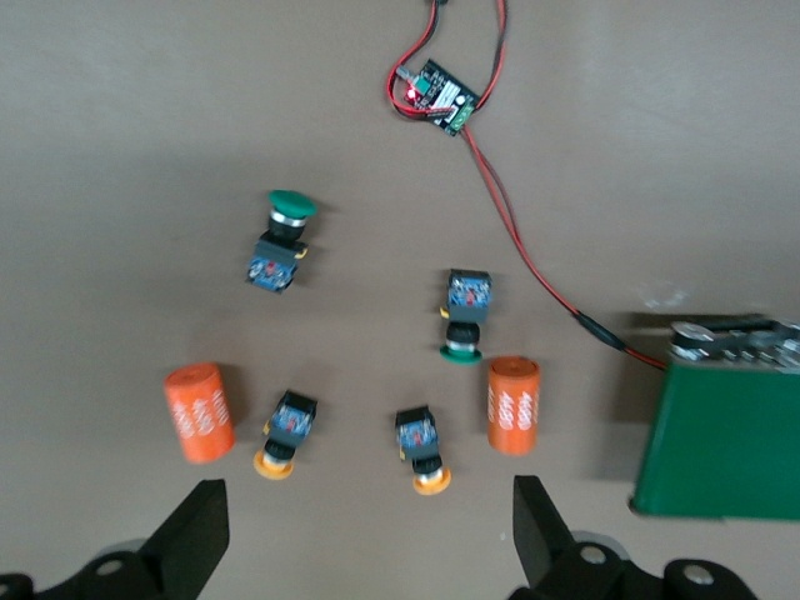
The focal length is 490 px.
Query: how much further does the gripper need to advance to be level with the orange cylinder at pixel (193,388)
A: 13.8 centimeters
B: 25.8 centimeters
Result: B
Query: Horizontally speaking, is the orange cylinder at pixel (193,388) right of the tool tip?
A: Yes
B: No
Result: B
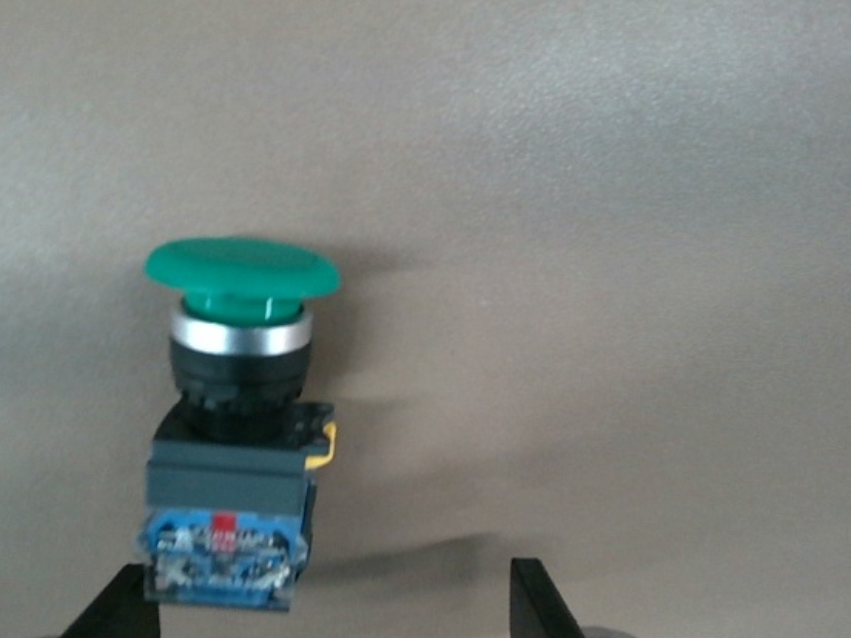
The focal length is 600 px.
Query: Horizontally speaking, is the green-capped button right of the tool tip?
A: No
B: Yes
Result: A
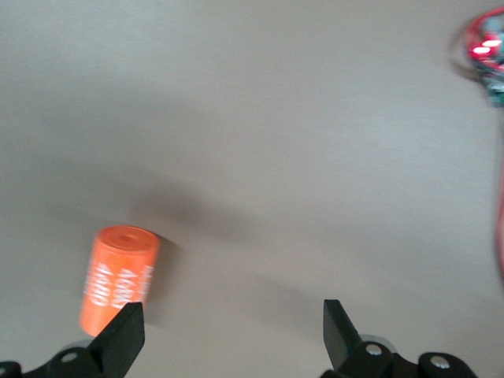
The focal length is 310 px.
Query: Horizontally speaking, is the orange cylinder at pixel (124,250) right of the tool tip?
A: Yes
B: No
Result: B
